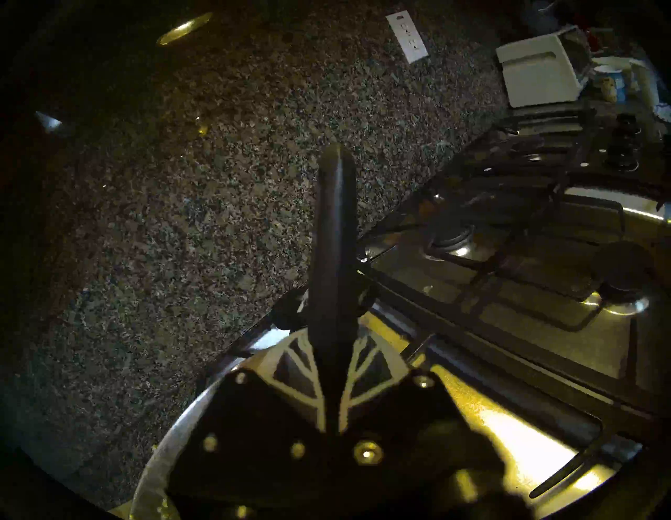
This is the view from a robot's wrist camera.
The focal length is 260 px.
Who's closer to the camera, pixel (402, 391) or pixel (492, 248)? pixel (402, 391)
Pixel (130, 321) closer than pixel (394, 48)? yes
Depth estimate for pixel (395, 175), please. 21.4 inches
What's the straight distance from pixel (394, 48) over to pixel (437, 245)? 17.1 inches
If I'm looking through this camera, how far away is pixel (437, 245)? 14.0 inches
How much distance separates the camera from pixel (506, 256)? 10.4 inches
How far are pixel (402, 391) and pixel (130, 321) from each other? 18.6 inches
